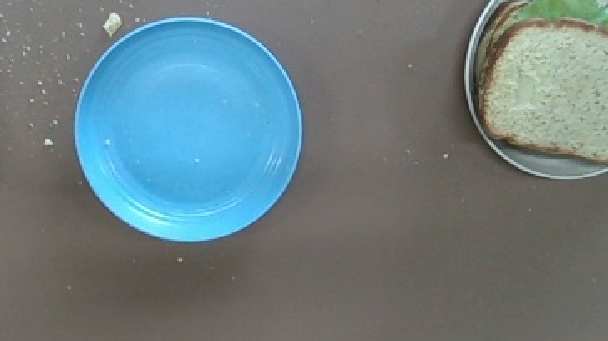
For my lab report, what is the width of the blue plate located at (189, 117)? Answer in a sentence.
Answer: Edge to edge, the blue plate located at (189, 117) spans 19.7 centimetres.
